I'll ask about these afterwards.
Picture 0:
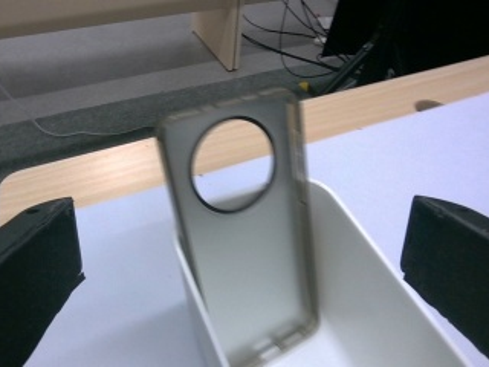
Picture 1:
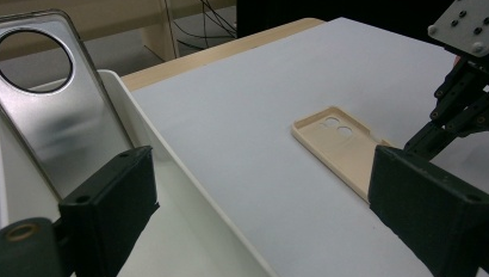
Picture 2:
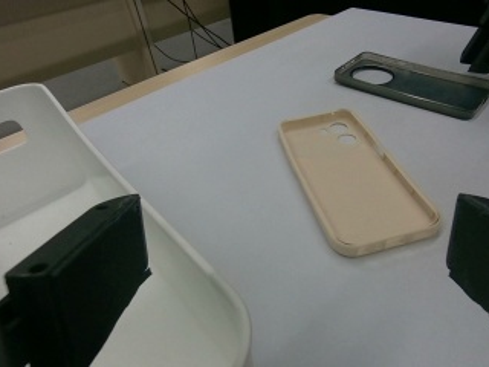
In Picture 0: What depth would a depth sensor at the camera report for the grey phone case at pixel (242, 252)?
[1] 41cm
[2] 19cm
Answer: 2
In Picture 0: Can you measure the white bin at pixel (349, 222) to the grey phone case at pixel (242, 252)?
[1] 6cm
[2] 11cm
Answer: 1
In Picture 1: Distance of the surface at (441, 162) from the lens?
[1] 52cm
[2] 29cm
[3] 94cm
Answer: 2
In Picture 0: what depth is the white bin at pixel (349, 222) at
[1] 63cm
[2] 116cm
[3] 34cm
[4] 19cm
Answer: 4
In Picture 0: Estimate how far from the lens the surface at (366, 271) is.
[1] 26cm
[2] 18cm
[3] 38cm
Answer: 2
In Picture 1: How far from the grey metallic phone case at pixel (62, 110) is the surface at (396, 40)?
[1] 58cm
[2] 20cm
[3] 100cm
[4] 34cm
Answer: 1
